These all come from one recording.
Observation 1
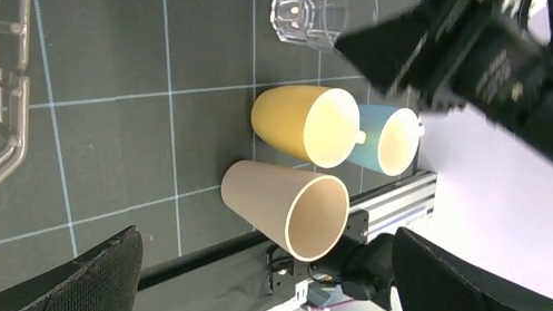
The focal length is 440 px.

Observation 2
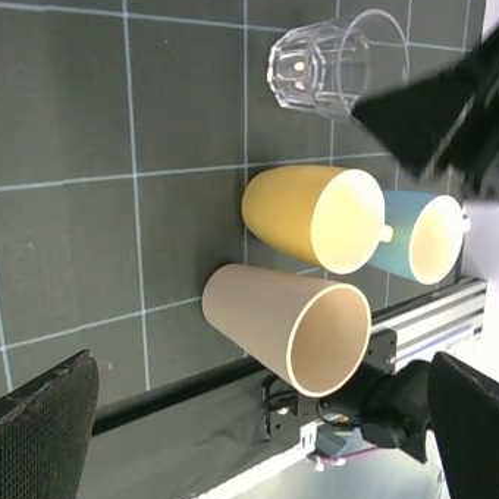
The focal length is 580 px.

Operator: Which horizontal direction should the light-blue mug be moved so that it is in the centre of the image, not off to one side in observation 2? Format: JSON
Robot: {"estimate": "left"}
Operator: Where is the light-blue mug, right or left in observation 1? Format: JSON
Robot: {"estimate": "right"}
